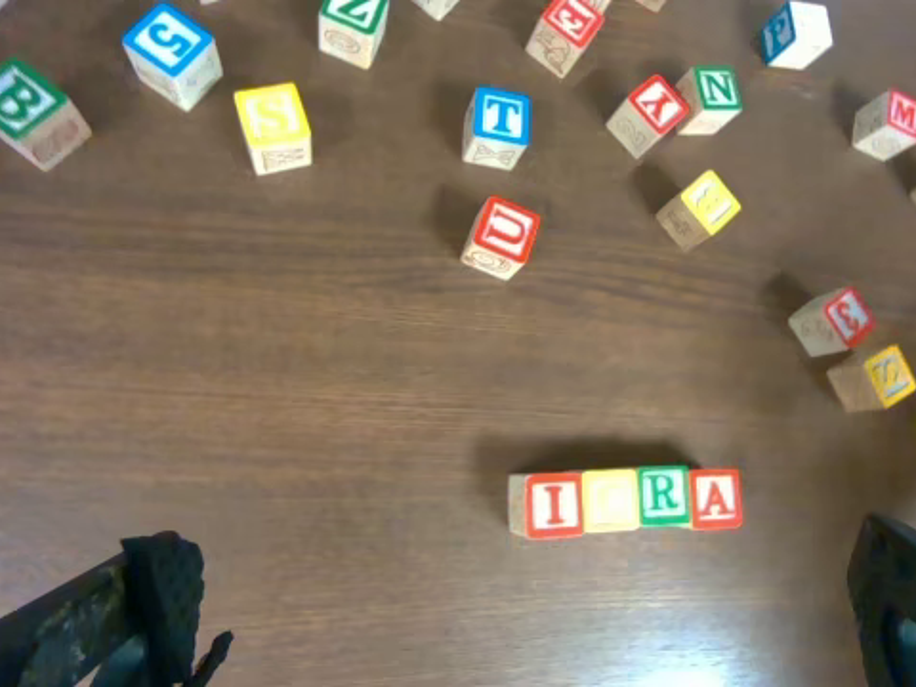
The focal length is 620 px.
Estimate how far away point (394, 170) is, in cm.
34.7
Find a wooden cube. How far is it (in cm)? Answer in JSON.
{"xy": [550, 37], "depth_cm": 36.8}
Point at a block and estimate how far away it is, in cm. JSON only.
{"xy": [16, 102], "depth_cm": 27.2}
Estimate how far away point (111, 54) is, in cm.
31.7
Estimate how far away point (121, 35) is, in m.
0.32
